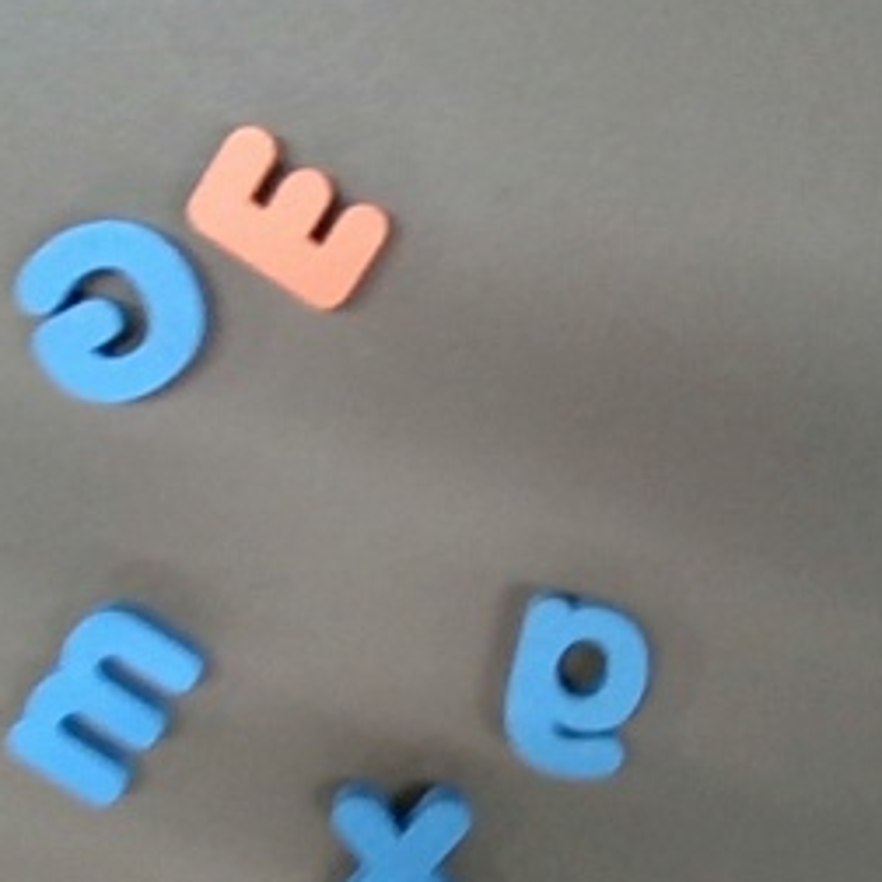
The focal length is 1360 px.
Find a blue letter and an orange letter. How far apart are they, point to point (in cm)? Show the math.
Blue letter: pixel (78, 337), depth ~ 24.2 cm
Orange letter: pixel (288, 232), depth ~ 23.6 cm
Difference across the image ~ 4.2 cm
Depth difference = 24.2 - 23.6 = 0.6 cm
Total distance = sqrt(difference across the image**2 + depth difference**2) = sqrt(4.2**2 + 0.6**2) = 4.2 cm
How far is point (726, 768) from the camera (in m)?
0.26
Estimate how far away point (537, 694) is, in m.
0.25
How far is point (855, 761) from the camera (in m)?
0.26
